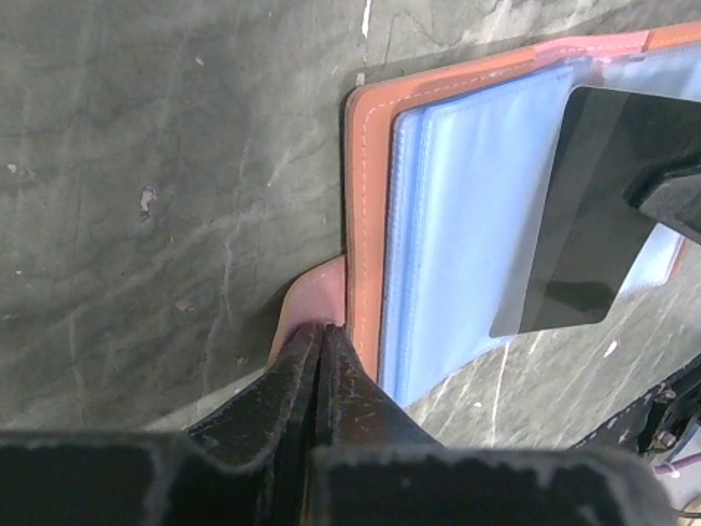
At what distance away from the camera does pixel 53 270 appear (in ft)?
0.336

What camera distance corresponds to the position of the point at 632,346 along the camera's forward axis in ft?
1.024

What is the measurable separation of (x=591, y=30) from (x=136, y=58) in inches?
5.02

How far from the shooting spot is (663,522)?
0.103 ft

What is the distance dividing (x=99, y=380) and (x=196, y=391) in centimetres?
2.5

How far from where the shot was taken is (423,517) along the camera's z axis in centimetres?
3.1

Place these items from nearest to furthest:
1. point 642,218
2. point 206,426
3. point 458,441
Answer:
point 206,426 → point 642,218 → point 458,441

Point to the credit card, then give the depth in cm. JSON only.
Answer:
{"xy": [607, 207], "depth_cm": 18.8}

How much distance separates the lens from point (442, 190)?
13.8 centimetres

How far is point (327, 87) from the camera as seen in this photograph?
0.391 ft

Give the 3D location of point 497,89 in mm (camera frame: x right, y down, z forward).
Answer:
(34, -40, 134)

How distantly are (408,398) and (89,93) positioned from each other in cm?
12.2

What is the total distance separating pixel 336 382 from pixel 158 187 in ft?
0.160

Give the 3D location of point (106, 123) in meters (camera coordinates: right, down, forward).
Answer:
(-0.041, -0.024, 0.096)

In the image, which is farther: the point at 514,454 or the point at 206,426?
the point at 206,426

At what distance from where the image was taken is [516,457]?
0.033 metres

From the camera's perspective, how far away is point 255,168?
11.8 cm

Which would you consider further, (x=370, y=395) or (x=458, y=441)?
(x=458, y=441)
